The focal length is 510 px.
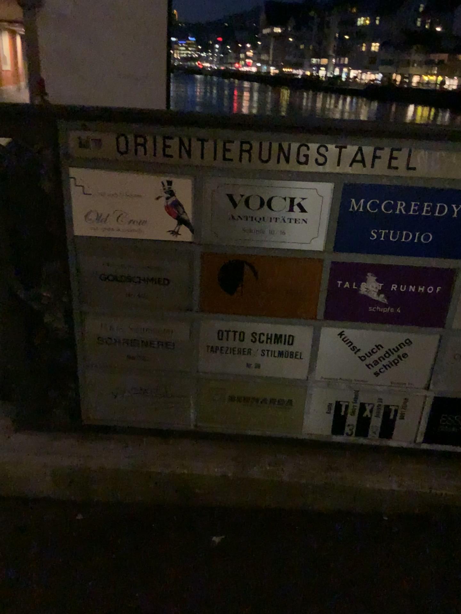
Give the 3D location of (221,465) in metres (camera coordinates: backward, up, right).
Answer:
(-1.57, -0.51, -0.03)

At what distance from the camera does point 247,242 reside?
1370 mm

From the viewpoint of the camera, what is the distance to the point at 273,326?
1.46 m

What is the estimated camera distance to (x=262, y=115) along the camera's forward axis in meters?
1.23

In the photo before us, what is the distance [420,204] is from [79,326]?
1.01m

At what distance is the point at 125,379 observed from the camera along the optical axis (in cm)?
157

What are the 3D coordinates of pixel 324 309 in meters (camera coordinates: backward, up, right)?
(-1.43, -0.03, 0.27)

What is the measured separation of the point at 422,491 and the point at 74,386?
1.25 metres

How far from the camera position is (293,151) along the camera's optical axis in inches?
49.5

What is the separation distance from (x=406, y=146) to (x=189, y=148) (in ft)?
1.74

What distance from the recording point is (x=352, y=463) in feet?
5.30

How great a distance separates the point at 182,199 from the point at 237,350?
0.47 meters

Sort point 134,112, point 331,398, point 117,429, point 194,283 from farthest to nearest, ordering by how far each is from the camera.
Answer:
point 117,429 > point 331,398 > point 194,283 > point 134,112

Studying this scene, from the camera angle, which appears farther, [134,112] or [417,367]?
[417,367]

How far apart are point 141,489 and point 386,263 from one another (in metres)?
1.03

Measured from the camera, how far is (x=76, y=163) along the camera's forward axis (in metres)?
1.31

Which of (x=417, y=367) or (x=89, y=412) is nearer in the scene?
(x=417, y=367)

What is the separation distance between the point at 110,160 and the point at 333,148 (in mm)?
560

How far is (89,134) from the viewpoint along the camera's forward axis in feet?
4.21

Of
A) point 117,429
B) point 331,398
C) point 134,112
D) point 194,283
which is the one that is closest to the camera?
point 134,112

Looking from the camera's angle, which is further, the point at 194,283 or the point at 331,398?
the point at 331,398

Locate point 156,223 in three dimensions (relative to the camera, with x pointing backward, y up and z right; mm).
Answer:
(-1361, 207, -197)

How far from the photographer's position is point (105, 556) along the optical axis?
1449 mm
